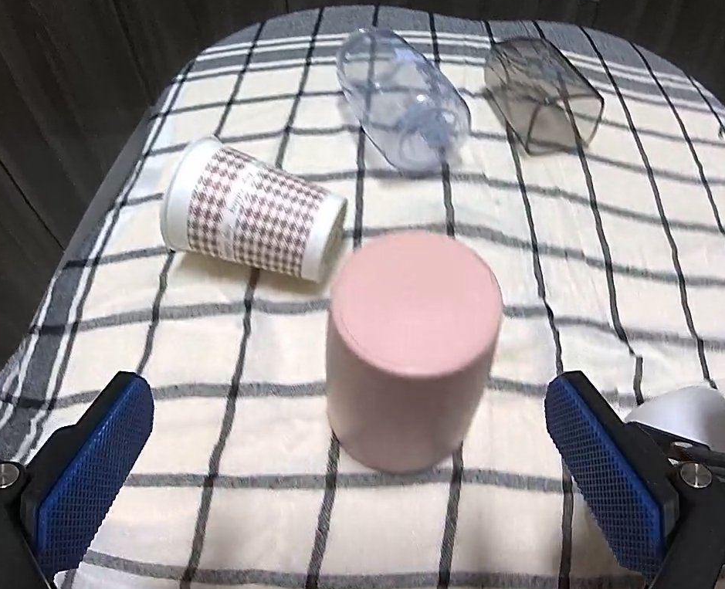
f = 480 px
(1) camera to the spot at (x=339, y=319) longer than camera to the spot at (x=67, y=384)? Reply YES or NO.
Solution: NO.
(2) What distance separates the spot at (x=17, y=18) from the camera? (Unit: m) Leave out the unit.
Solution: 0.516
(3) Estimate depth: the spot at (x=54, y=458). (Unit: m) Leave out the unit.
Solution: 0.072
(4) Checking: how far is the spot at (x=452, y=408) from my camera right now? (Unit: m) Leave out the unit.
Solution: 0.164
